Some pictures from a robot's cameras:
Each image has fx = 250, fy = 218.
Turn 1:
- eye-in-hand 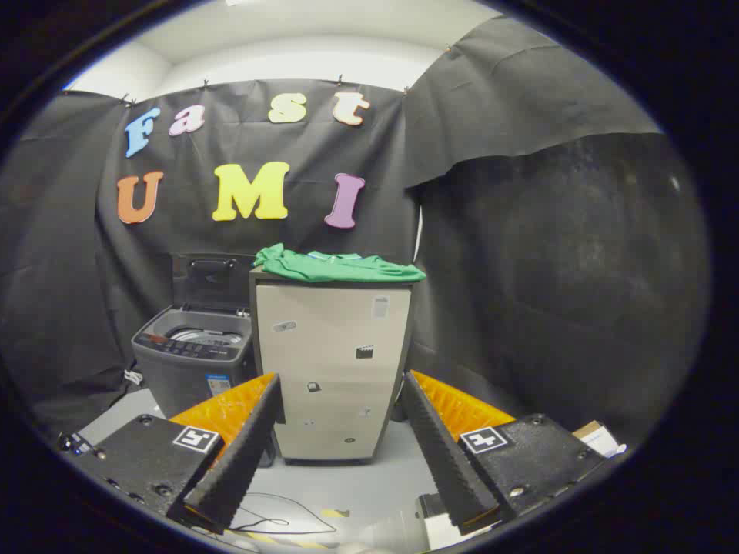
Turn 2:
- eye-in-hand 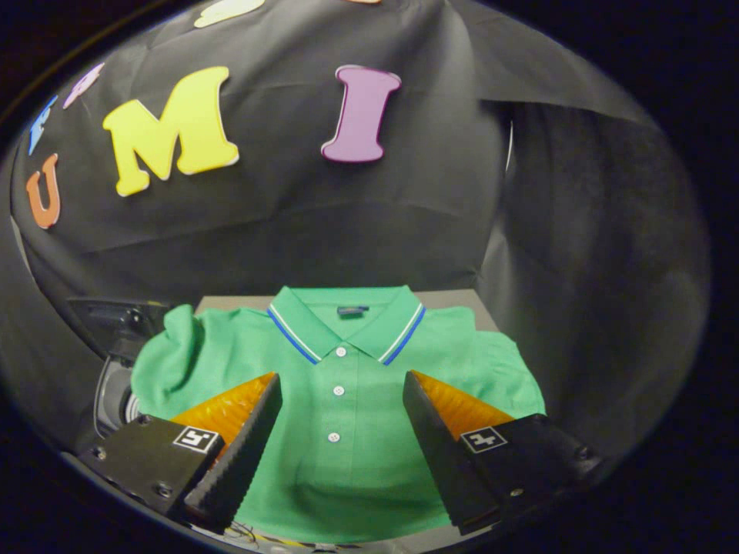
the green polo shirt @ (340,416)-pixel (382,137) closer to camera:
The green polo shirt @ (340,416).
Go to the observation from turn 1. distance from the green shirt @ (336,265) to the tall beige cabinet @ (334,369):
29.4cm.
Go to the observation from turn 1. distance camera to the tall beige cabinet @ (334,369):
57.2cm.
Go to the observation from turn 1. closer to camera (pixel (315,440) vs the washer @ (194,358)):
The washer @ (194,358).
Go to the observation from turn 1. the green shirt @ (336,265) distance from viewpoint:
56.6cm.
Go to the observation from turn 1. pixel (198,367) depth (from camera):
46.7cm.
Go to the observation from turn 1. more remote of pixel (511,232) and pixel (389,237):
Pixel (389,237).
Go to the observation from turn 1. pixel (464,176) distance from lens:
79.0cm.
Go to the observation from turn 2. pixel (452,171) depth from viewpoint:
49.7cm.
